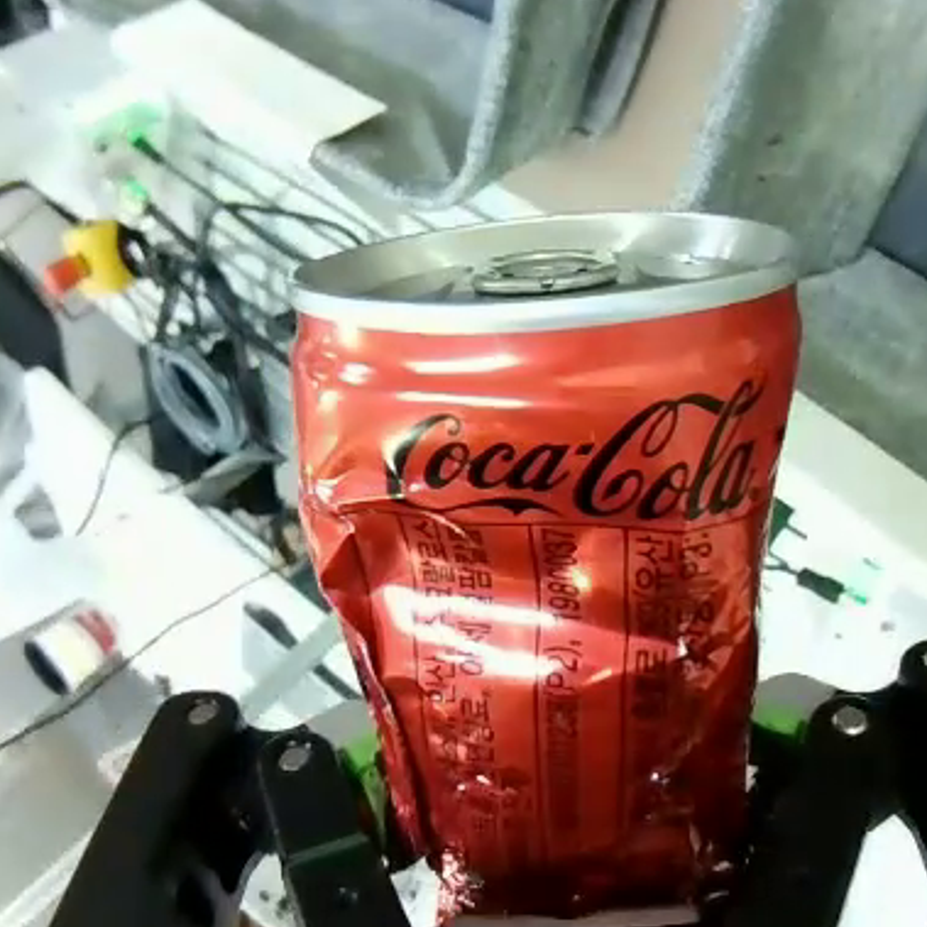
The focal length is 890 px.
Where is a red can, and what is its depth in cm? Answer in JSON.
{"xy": [541, 402], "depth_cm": 8.6}
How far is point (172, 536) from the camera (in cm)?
87.4
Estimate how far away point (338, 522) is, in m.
0.10
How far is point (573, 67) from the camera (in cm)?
26.7
